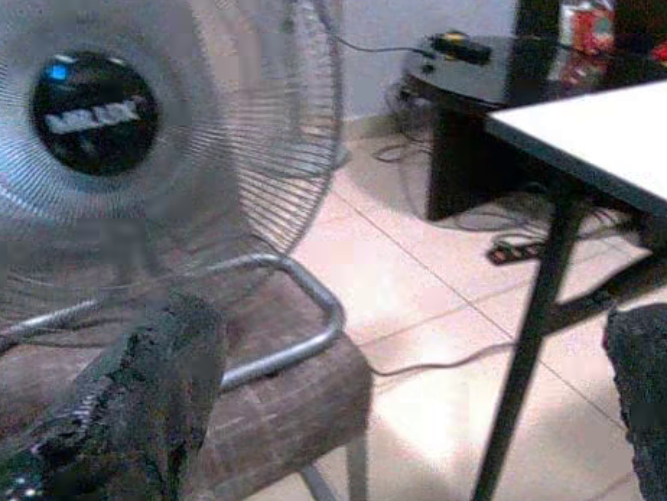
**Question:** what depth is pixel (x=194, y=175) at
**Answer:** about 52.7 centimetres

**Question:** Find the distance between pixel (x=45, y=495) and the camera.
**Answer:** about 5.7 centimetres

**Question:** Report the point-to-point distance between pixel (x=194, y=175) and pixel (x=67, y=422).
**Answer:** about 48.1 centimetres

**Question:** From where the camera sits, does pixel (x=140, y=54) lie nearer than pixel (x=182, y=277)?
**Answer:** yes

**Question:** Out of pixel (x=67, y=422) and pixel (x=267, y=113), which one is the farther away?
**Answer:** pixel (x=267, y=113)

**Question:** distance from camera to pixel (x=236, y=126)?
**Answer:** about 52.8 centimetres

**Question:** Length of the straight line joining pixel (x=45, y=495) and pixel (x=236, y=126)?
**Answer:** about 49.3 centimetres

